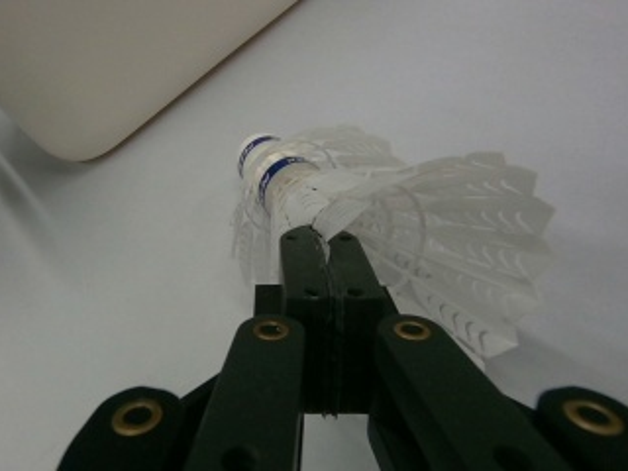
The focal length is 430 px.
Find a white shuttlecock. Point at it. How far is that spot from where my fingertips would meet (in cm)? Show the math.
Where the fingertips would meet: at (311, 259), depth: about 11.2 cm
White shuttlecock: at (448, 218), depth: about 11.8 cm
Ahead = object depth - fingertip depth = 11.8 - 11.2 = 0.6 cm
Right of the fingertips: about 3.8 cm
Down from the fingertips: about -1.1 cm
Total distance = sqrt(ahead^2 + right^2 + down^2) = sqrt(0.6^2 + 3.8^2 + (-1.1)^2) = 4.0 cm
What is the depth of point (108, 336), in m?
0.174
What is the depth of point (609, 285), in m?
0.125
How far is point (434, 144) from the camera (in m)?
0.181
